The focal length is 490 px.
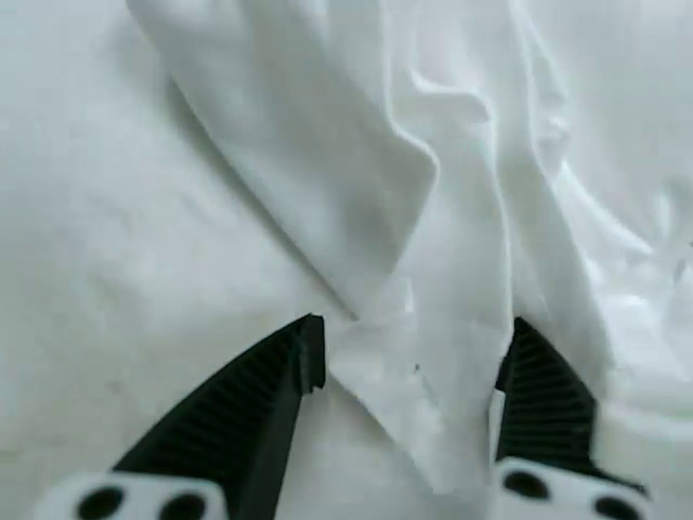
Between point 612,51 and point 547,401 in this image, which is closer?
point 547,401

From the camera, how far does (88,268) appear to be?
156mm

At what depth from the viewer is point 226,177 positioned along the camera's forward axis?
15.0cm

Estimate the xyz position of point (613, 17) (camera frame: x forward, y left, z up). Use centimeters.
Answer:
(14.1, -7.7, 7.0)

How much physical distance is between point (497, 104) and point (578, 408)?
0.088 m

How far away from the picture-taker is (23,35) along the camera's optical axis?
0.497ft

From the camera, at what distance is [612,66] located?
0.476 ft

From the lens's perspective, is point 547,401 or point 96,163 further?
point 96,163

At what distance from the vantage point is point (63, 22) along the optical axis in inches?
5.92

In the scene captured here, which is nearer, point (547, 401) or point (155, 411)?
point (547, 401)

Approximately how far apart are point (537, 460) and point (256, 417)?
56 mm

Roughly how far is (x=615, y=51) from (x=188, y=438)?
153mm

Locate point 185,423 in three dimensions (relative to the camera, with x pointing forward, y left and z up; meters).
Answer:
(0.099, 0.032, -0.033)

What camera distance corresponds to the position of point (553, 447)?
94 millimetres

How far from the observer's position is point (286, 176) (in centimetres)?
14.7

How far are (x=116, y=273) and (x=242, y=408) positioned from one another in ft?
0.252

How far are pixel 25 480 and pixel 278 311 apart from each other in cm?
10.6

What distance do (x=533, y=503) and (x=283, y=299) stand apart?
94mm

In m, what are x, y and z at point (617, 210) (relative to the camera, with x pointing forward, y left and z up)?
(0.158, -0.088, 0.016)

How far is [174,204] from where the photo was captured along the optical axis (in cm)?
15.2

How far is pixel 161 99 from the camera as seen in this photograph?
150mm
